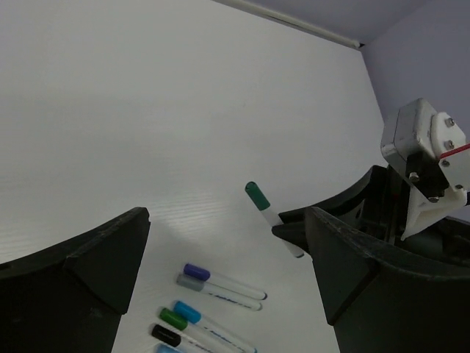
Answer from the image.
How far to go forward till I'm level with the blue cap at column 183, row 309? Measure in centimeters. Answer in a sentence.
Projected onto the approach axis, the distance from the fingertips to the blue cap at column 183, row 309 comes to 0.7 cm.
To get my fingers lined up with the green cap at column 169, row 316, which way and how far do I move sideways? Measure in centimeters. Answer in a sentence.
The lateral shift required before the jaws line up with the green cap at column 169, row 316 is 6.6 cm left.
Relative to my fingertips, how far to the side is the blue cap at column 183, row 309? Measure in centimeters. Answer in a sentence.
The off-center distance of the blue cap at column 183, row 309 from the gripper centerline is 5.2 cm left.
